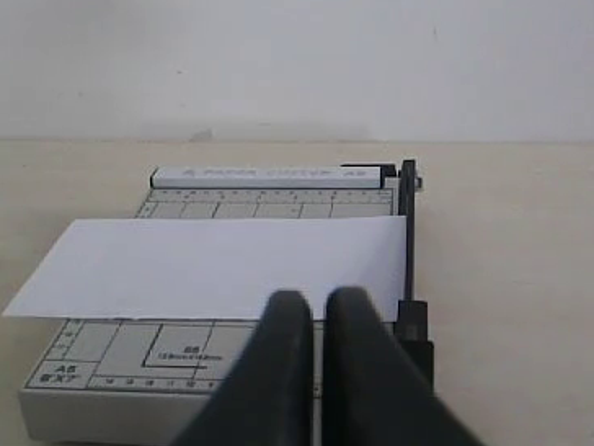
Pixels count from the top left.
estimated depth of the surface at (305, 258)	48 cm
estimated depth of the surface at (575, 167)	63 cm
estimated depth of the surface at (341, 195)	55 cm
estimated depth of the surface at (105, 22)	68 cm
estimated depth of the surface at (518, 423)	41 cm
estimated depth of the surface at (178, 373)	40 cm
